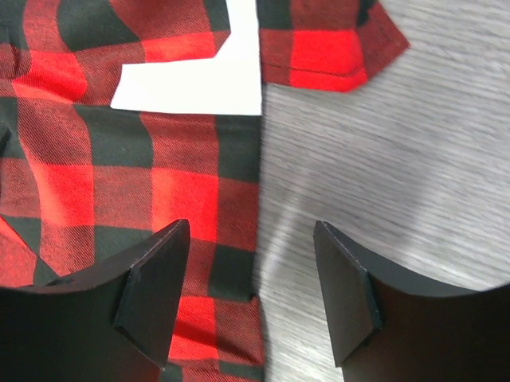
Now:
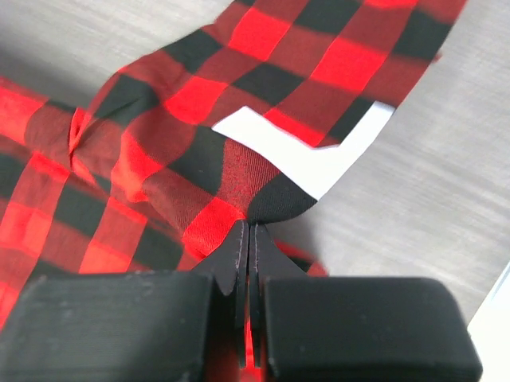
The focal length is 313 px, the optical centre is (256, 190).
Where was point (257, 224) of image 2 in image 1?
on the gripper
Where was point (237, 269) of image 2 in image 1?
on the gripper
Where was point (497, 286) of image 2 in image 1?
out of view
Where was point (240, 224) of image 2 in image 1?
moved
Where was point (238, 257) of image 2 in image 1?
on the gripper
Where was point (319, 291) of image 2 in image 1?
on the gripper
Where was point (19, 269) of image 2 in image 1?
out of view
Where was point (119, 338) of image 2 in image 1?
on the gripper
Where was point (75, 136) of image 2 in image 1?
out of view
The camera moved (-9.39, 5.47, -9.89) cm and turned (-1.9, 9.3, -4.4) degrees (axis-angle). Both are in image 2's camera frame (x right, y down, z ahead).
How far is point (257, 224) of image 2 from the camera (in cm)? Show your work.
Same point in image 1: it moves with the camera, so can't triangulate
Depth: about 14.0 cm
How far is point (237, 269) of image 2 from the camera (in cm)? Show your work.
Same point in image 1: it moves with the camera, so can't triangulate
Depth: about 8.8 cm
